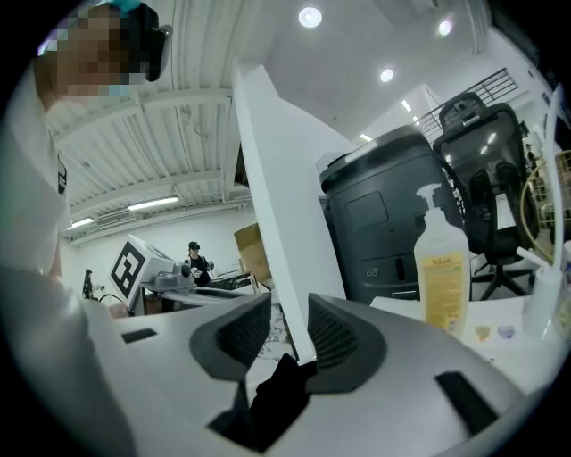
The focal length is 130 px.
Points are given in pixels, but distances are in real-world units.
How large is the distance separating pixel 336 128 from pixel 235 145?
4.281 m

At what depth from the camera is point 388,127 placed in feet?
11.645

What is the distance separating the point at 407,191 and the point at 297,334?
2.441 feet

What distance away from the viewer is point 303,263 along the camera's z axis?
50.6 cm

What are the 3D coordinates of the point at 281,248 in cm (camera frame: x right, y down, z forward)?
(-2.3, 7.0, 49.3)

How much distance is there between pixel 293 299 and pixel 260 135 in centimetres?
72.9

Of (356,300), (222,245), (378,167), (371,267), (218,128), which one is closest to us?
(378,167)

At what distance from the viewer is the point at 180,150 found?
172.6 centimetres

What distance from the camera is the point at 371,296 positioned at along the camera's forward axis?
0.498m

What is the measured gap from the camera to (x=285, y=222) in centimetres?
50.9

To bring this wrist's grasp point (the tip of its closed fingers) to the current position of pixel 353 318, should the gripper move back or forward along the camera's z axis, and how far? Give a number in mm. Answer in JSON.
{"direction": "back", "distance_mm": 42}

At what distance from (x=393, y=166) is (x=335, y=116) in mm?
5408

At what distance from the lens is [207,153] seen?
205.1 centimetres

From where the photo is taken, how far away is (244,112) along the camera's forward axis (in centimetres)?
61.6

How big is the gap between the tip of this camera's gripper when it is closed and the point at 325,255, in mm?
484

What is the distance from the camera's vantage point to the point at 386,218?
1.423 feet

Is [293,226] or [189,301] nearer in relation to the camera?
[189,301]

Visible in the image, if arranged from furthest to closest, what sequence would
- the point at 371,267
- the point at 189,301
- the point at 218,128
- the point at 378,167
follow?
1. the point at 218,128
2. the point at 371,267
3. the point at 378,167
4. the point at 189,301

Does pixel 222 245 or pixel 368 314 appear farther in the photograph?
pixel 222 245

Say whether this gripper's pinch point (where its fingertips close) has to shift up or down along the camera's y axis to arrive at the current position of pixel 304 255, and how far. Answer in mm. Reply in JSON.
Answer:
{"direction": "down", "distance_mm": 48}

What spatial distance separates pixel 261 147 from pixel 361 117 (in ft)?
19.719

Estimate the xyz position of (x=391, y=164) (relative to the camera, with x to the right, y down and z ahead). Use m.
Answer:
(0.376, -0.237, 0.392)

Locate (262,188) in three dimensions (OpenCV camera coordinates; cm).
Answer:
(-10.5, -17.1, 54.5)

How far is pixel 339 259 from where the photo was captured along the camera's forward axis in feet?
2.106

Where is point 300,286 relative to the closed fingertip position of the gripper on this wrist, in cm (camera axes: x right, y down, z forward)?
(5.3, 15.8, 37.4)

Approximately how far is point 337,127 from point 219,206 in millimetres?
5005

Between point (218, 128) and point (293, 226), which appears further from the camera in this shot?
point (218, 128)
